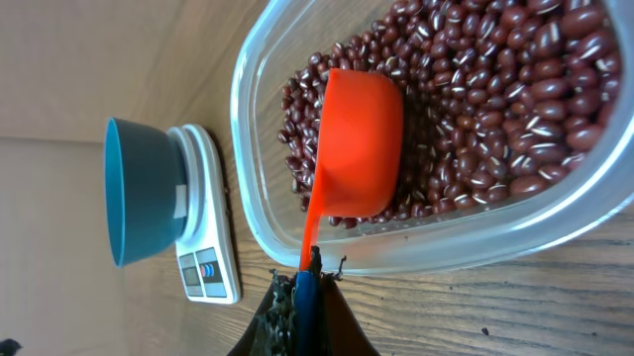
- camera-to-pixel 197,82 minus camera-to-pixel 463,93 (meters)?
- 0.322 m
- camera-to-pixel 336,108 minus camera-to-pixel 598,177 (meters)?
- 0.032 m
- camera-to-pixel 242,40 minus camera-to-pixel 297,58 (meters)?
- 0.074 m
